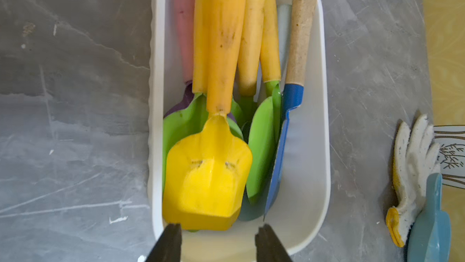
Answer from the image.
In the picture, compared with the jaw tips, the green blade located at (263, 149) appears higher.
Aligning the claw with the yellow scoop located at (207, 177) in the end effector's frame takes 0.4 centimeters left and 3.1 centimeters down.
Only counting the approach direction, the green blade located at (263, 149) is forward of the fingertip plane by 10.3 centimeters.
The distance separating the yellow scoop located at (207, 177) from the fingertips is 7.3 centimeters.
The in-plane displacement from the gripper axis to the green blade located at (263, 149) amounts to 4.4 centimeters right and 3.5 centimeters down.
